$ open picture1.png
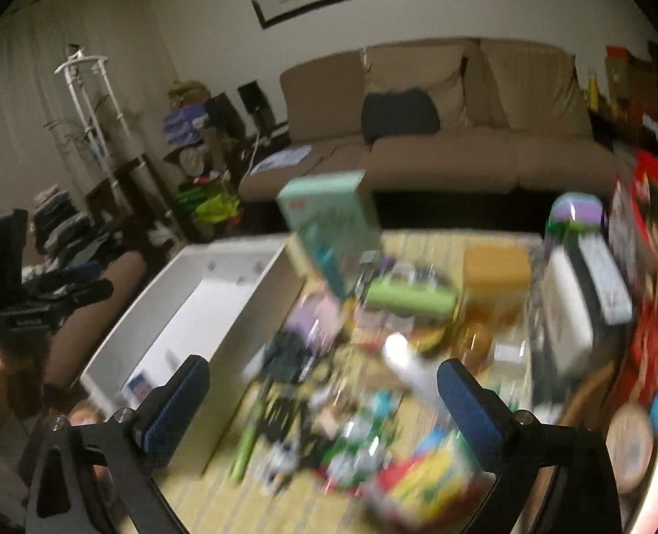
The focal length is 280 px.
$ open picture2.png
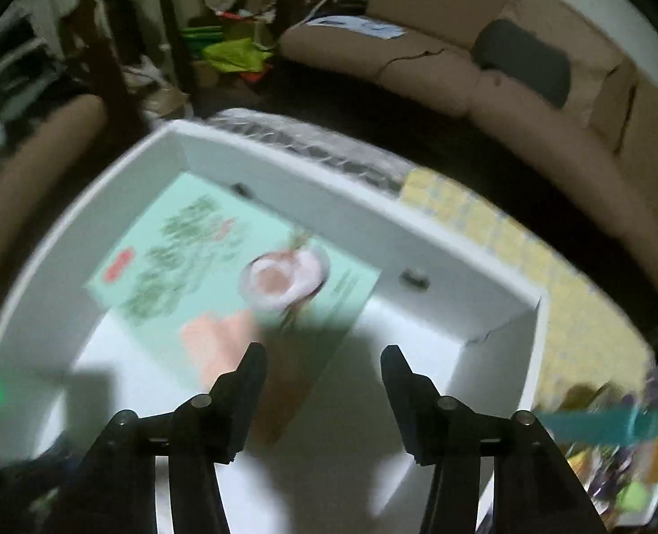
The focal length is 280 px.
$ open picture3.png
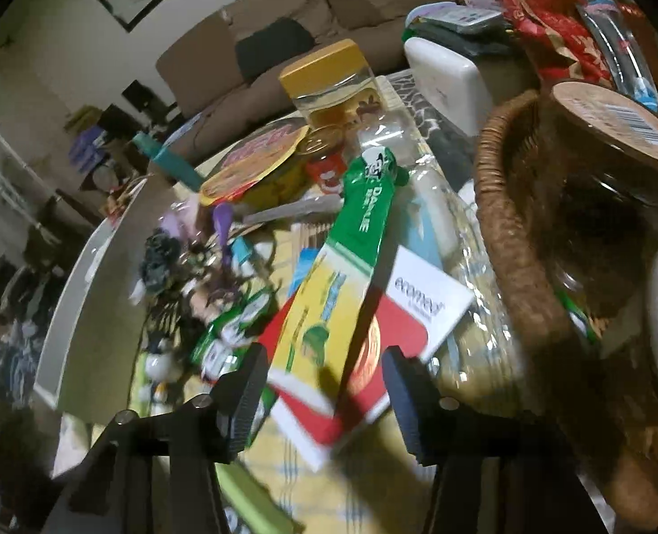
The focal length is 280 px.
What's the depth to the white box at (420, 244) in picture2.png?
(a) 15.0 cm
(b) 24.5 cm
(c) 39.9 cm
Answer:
(a)
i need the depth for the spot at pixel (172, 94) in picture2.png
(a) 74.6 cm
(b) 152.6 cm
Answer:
(a)
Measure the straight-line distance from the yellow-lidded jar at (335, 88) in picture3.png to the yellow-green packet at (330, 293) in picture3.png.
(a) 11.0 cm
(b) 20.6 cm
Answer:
(b)
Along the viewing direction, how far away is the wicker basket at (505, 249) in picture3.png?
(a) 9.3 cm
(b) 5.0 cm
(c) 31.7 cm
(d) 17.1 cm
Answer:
(a)
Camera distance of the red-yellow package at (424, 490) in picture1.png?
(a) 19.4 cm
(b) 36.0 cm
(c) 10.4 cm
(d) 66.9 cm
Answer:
(a)
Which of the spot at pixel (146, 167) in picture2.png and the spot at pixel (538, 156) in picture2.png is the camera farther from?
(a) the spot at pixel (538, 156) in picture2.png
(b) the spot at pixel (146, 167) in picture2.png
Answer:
(a)
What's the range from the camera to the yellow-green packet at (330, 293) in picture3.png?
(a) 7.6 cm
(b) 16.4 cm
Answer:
(b)
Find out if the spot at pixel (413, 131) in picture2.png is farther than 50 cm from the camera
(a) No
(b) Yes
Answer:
(b)
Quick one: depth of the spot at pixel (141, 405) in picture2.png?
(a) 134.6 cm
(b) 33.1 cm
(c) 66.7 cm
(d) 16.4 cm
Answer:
(d)
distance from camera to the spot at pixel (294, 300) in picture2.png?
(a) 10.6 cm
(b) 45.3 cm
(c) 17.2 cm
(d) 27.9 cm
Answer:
(c)
